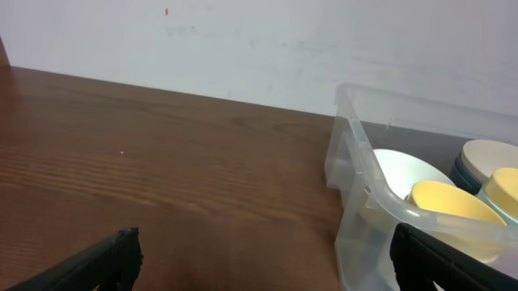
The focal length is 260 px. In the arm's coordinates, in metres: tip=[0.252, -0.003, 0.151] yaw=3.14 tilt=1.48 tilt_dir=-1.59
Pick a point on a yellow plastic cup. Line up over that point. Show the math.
Yellow plastic cup: pixel (438, 197)
Where the gripper would land: below the image
Error right in the image ≈ 0.188 m
Error up in the image ≈ 0.127 m
Image right, in the arm's axes = (cos(yaw), sin(yaw)) = (cos(3.14), sin(3.14)) = (-1.000, 0.002)
Image up, in the arm's axes = (-sin(yaw), cos(yaw)) = (-0.002, -1.000)
Move = error right × image right + error up × image up = 0.188 × (-1.000, 0.002) + 0.127 × (-0.002, -1.000) = (-0.188, -0.127) m
Target = tip + move = (0.252, -0.003) + (-0.188, -0.127) = (0.064, -0.130) m
Distance to move = √((-0.188)² + (-0.127)²) = 0.227 m
Lined up to begin with (within 0.02 m)? 0.227 ≥ 0.02, so no
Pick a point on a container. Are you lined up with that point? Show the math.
Container: pixel (414, 125)
Where the gripper would land: below the image
Error right in the image ≈ 0.261 m
Error up in the image ≈ 0.308 m
Image right, in the arm's axes = (cos(yaw), sin(yaw)) = (cos(3.14), sin(3.14)) = (-1.000, 0.002)
Image up, in the arm's axes = (-sin(yaw), cos(yaw)) = (-0.002, -1.000)
Move = error right × image right + error up × image up = 0.261 × (-1.000, 0.002) + 0.308 × (-0.002, -1.000) = (-0.262, -0.307) m
Target = tip + move = (0.252, -0.003) + (-0.262, -0.307) = (-0.010, -0.310) m
Distance to move = √((-0.262)² + (-0.307)²) = 0.404 m
Lined up (within 0.02 m)? 0.404 ≥ 0.02, so no
